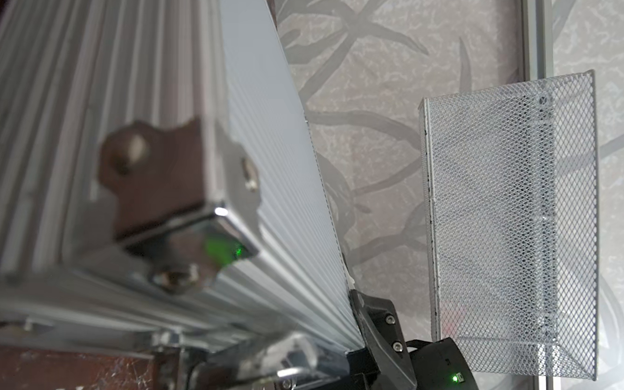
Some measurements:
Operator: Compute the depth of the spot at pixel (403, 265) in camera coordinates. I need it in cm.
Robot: About 54.0 cm.
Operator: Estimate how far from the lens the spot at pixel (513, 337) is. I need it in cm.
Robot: Somewhere near 48.7 cm.
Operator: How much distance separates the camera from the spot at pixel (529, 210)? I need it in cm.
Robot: Its depth is about 47.9 cm.
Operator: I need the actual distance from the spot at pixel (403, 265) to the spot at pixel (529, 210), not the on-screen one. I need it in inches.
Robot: Somewhere around 7.8 in.
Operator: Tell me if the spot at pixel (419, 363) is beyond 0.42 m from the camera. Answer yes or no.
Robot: No.
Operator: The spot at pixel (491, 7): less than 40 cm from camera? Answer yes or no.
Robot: No.
